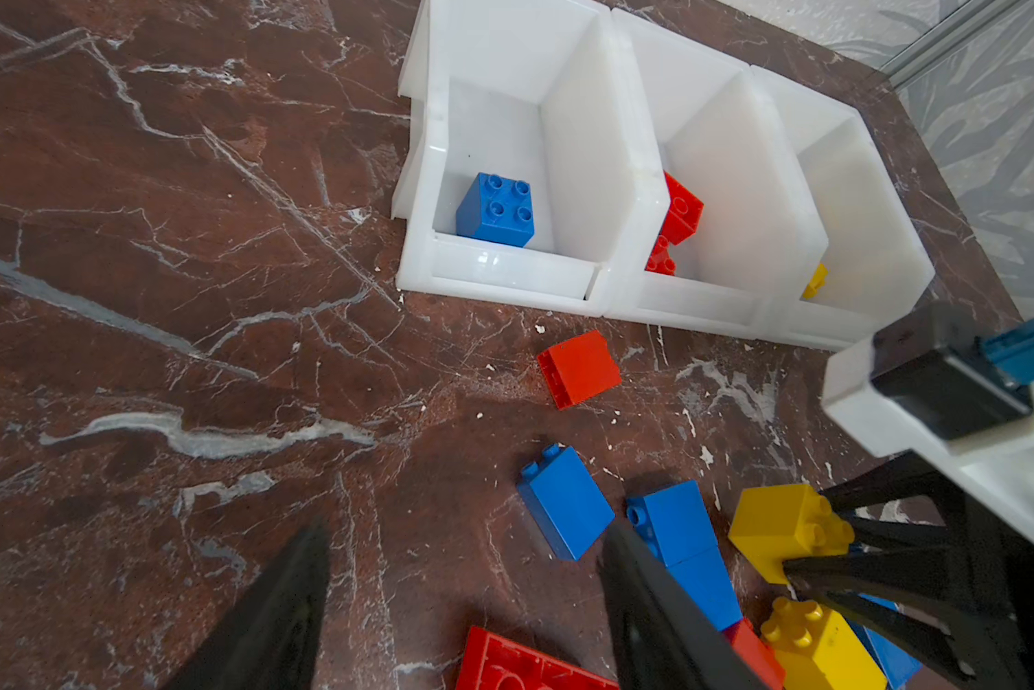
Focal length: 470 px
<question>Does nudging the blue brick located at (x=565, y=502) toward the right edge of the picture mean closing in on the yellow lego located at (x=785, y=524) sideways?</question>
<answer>Yes</answer>
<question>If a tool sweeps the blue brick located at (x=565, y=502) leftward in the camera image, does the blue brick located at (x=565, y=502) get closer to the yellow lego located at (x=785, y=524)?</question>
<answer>No</answer>
